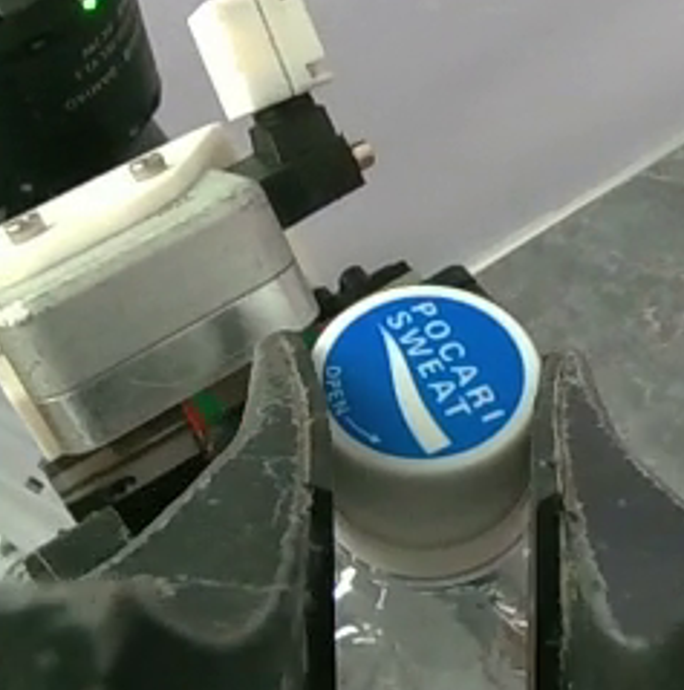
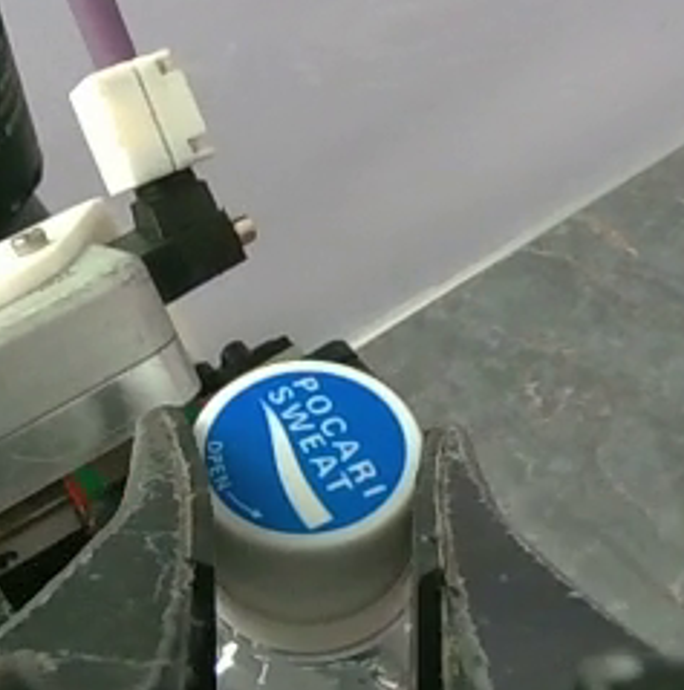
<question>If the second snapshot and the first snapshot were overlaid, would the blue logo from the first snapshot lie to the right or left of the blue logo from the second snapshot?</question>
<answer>right</answer>
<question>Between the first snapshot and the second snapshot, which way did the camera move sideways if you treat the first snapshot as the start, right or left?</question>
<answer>right</answer>
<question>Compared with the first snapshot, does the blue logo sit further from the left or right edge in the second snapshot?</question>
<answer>right</answer>
